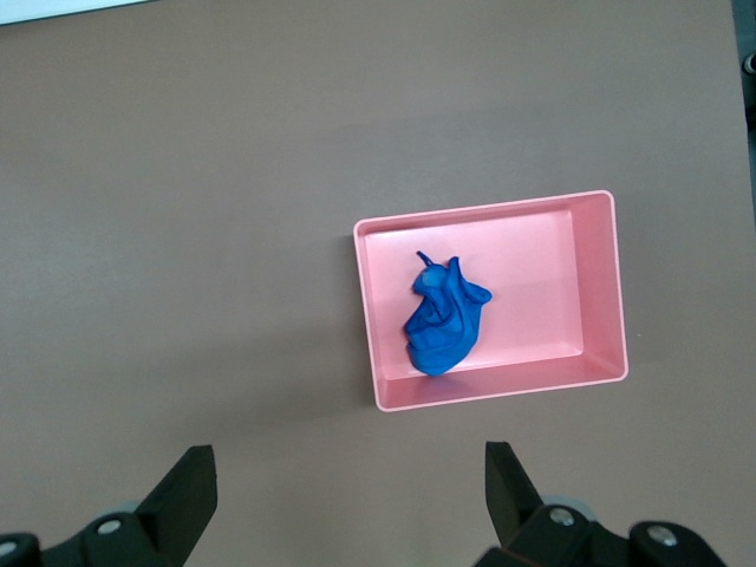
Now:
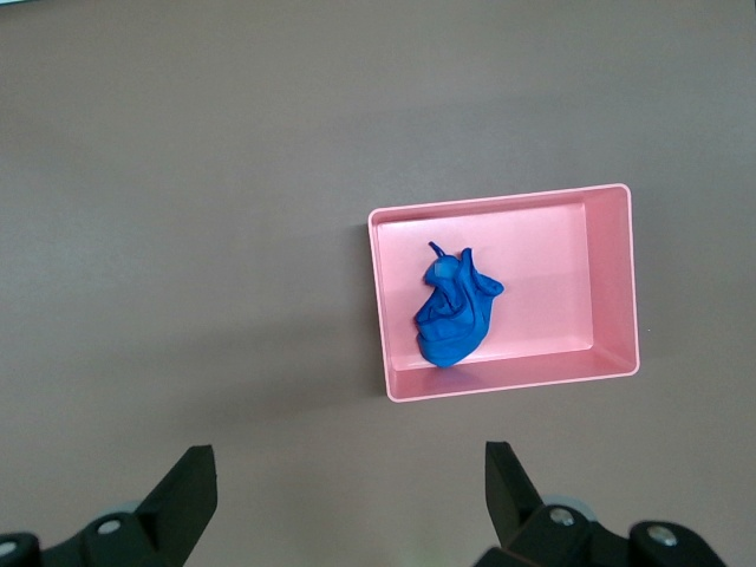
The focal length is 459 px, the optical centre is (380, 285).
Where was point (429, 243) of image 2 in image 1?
[417, 253]
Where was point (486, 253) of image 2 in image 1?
[473, 261]
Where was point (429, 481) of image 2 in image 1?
[422, 490]
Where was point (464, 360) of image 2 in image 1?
[455, 369]
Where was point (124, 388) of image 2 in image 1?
[116, 402]
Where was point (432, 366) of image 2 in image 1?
[423, 375]
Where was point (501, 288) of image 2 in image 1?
[489, 296]
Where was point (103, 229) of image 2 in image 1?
[93, 244]
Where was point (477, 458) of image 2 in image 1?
[471, 465]
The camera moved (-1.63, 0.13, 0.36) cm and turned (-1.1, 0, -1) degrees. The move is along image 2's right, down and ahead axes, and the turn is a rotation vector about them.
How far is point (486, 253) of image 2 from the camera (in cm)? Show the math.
Same point in image 1: (473, 261)
Lens distortion: small
Without the rotation = (473, 261) rotated by (1.1, 0, 1) degrees = (474, 254)
Disparity in x = 474 - 486 = -12 px
Pixels from centre = 474 - 380 = 94 px
Depth = (focal length * move right - pixels from centre * move ahead) / disparity = (459 * (-1.63) - 94 * 0.36) / (-12) = (-748.17 - 33.84) / (-12) = -782.01 / (-12) = 65.2 cm
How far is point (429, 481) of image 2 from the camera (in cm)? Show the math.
Same point in image 1: (422, 490)
Lens distortion: small
Without the rotation = (422, 490) rotated by (1.1, 0, 1) degrees = (418, 480)
Disparity in x = 418 - 429 = -11 px
Pixels from centre = 418 - 380 = 38 px
Depth = (focal length * move right - pixels from centre * move ahead) / disparity = (459 * (-1.63) - 38 * 0.36) / (-11) = (-748.17 - 13.68) / (-11) = -761.85 / (-11) = 69.3 cm
